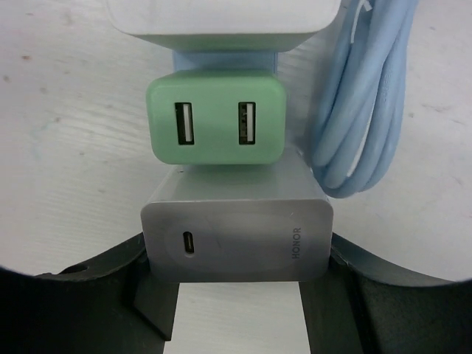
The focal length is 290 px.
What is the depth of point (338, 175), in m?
0.144
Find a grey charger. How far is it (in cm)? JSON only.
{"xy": [225, 224], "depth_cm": 8.6}
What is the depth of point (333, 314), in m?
0.081
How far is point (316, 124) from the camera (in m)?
0.152
